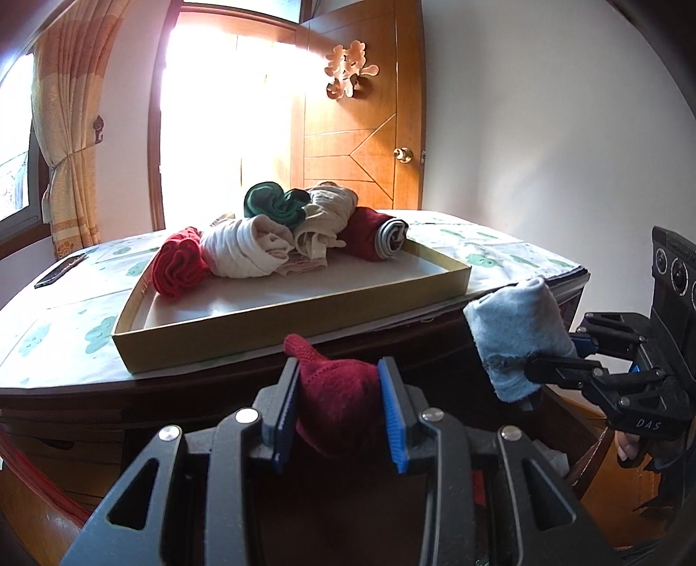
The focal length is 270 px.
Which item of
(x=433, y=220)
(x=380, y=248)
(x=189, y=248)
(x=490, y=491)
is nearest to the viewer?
(x=490, y=491)

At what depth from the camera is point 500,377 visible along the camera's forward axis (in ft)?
0.621

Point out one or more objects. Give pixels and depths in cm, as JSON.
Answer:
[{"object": "dark red knitted roll", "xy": [339, 400], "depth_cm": 10.0}, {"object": "shallow cardboard tray", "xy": [305, 322], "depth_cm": 17.8}]

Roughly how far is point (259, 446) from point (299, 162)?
1570mm

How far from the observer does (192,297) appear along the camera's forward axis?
0.767ft

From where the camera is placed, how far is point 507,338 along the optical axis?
0.177 metres

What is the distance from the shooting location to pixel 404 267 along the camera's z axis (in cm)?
31.9

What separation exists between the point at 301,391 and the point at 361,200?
48.28 inches

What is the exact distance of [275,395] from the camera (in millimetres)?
90

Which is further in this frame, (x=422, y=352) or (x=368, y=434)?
(x=422, y=352)

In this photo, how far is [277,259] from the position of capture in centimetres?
25.1

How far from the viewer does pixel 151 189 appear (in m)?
0.919

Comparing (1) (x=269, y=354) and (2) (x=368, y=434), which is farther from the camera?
(1) (x=269, y=354)

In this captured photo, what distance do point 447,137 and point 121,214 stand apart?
57.38 inches

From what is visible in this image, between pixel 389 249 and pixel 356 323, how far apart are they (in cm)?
15.1

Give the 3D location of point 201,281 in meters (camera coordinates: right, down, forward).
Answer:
(-0.142, -0.016, 0.244)

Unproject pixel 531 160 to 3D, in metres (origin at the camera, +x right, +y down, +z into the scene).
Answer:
(0.743, -0.531, 0.733)

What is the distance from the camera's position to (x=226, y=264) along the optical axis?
0.816 ft
